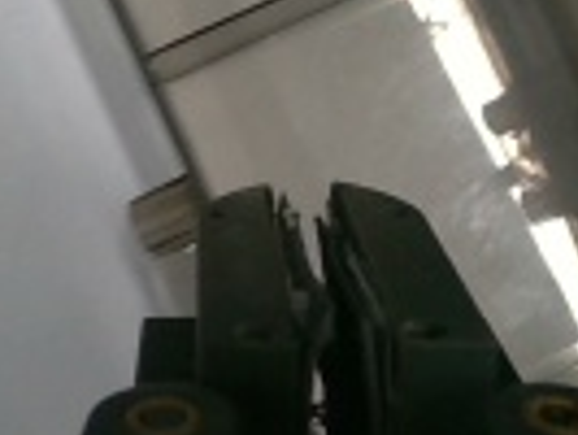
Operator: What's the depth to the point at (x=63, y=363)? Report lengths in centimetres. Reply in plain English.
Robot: From the lens, the point at (x=63, y=363) is about 15.6 centimetres away.
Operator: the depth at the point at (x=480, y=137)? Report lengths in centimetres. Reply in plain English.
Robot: The z-distance from the camera to the point at (x=480, y=137) is 16.3 centimetres.
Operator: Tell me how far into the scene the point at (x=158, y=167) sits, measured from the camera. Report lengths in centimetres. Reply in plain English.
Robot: The range from the camera to the point at (x=158, y=167) is 16.0 centimetres.
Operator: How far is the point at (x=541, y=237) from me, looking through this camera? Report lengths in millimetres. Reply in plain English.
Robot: The depth of the point at (x=541, y=237) is 162 millimetres.
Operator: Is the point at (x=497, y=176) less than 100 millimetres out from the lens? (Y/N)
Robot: N
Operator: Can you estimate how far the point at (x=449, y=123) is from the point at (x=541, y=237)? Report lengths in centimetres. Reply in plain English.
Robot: distance from the point at (x=541, y=237) to the point at (x=449, y=123) is roughly 2.4 centimetres
